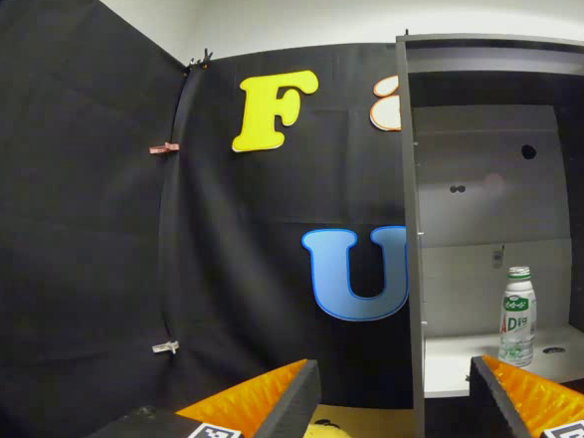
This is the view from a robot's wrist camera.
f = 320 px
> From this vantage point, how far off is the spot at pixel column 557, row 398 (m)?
around 0.068 m
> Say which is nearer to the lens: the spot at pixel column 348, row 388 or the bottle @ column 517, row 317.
the bottle @ column 517, row 317
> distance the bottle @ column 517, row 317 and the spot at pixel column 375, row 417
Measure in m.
around 0.607 m
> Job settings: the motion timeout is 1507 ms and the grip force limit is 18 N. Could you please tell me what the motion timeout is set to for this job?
The motion timeout is set to 1507 ms.
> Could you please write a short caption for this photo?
Colourful letters on a black curtain next to an open cabinet holding a bottle.
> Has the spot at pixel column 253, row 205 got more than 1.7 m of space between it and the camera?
no
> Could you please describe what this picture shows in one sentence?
A robot gripper's camera looks toward a black curtain with colourful letters on it, beside an open grey cabinet with a white and green bottle inside.
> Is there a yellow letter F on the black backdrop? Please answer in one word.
Yes
